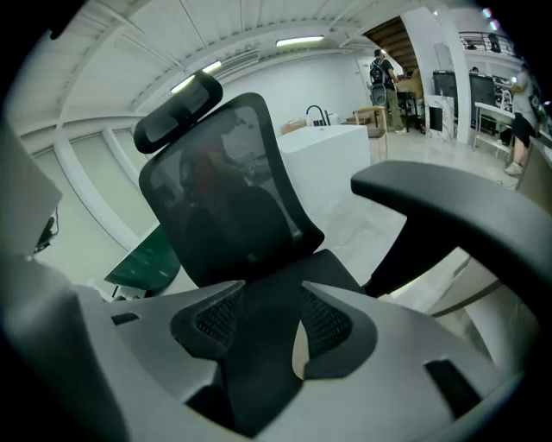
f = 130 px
Input: Order the point at column 330, row 252 and the point at column 335, row 144 by distance to the camera: which is closest?
1. the point at column 335, row 144
2. the point at column 330, row 252
Output: 2
Input: How far from the camera would you say the point at column 338, row 117 is?
1. 194.9 cm
2. 330.0 cm
3. 946.1 cm
4. 558.8 cm
Output: 2
Input: What's the depth of the point at column 335, row 186 in this frame?
1. 52.6 cm
2. 113.4 cm
3. 244.6 cm
4. 24.4 cm
Output: 2
Input: The point at column 218, row 193 vs the point at column 366, row 164, which is nearer the lens?
1. the point at column 218, row 193
2. the point at column 366, row 164
Output: 1
Input: What's the depth to the point at column 196, row 109?
1. 7.1 cm
2. 14.9 cm
3. 65.4 cm
4. 31.2 cm
Output: 4
Input: I want to know how far the point at column 335, row 186 is from the point at column 196, row 109.
1. 115.4 cm
2. 251.3 cm
3. 170.3 cm
Output: 1
